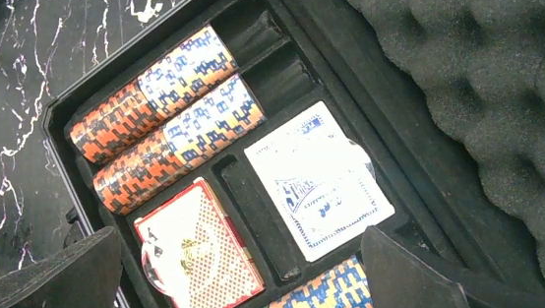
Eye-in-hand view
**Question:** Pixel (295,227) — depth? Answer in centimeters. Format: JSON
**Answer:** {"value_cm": 29.0}

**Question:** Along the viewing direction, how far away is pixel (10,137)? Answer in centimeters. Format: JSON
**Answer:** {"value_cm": 39.0}

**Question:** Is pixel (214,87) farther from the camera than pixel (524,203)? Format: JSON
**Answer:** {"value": true}

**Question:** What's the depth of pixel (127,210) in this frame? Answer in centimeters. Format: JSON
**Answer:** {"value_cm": 31.4}

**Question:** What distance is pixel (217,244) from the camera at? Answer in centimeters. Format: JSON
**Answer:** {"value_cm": 29.7}

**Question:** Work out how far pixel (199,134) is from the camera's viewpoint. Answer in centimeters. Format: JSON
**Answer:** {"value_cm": 29.5}

